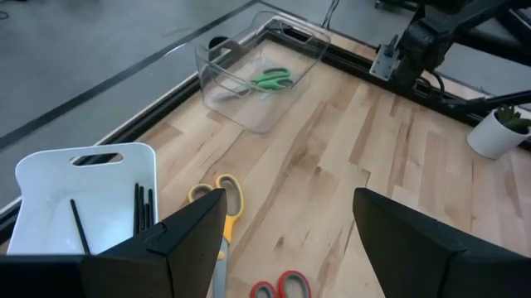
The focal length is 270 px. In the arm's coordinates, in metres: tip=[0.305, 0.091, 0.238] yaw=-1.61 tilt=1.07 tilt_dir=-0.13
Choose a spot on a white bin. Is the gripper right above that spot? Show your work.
White bin: at (56, 181)
Spot straight below the gripper: below the picture
Gap right in the picture ≈ -0.241 m
Gap up in the picture ≈ 0.130 m
Picture right, in the arm's axes = (cos(yaw), sin(yaw)) = (cos(-1.61), sin(-1.61)) = (-0.039, -0.999)
Picture up, in the arm's axes = (-sin(yaw), cos(yaw)) = (0.999, -0.039)
Move = gap right × picture right + gap up × picture up = -0.241 × (-0.039, -0.999) + 0.130 × (0.999, -0.039) = (0.139, 0.236) m
Goal = tip + move = (0.305, 0.091) + (0.139, 0.236) = (0.444, 0.327) m
Length of the move = √(0.139² + 0.236²) = 0.274 m
Lined up (within 0.02 m)? 0.274 ≥ 0.02, so no
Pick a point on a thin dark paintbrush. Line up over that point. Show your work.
Thin dark paintbrush: at (72, 203)
Spot straight below the gripper: below the picture
Gap right in the picture ≈ -0.226 m
Gap up in the picture ≈ 0.116 m
Picture right, in the arm's axes = (cos(yaw), sin(yaw)) = (cos(-1.61), sin(-1.61)) = (-0.039, -0.999)
Picture up, in the arm's axes = (-sin(yaw), cos(yaw)) = (0.999, -0.039)
Move = gap right × picture right + gap up × picture up = -0.226 × (-0.039, -0.999) + 0.116 × (0.999, -0.039) = (0.125, 0.221) m
Goal = tip + move = (0.305, 0.091) + (0.125, 0.221) = (0.430, 0.312) m
Length of the move = √(0.125² + 0.221²) = 0.254 m
Lined up before the move (within 0.02 m)? 0.254 ≥ 0.02, so no
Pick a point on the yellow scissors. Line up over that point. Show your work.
Yellow scissors: at (226, 181)
Spot straight below the gripper: below the picture
Gap right in the picture ≈ -0.034 m
Gap up in the picture ≈ 0.174 m
Picture right, in the arm's axes = (cos(yaw), sin(yaw)) = (cos(-1.61), sin(-1.61)) = (-0.039, -0.999)
Picture up, in the arm's axes = (-sin(yaw), cos(yaw)) = (0.999, -0.039)
Move = gap right × picture right + gap up × picture up = -0.034 × (-0.039, -0.999) + 0.174 × (0.999, -0.039) = (0.175, 0.027) m
Goal = tip + move = (0.305, 0.091) + (0.175, 0.027) = (0.480, 0.118) m
Length of the move = √(0.175² + 0.027²) = 0.177 m
Lined up before the move (within 0.02 m)? 0.177 ≥ 0.02, so no
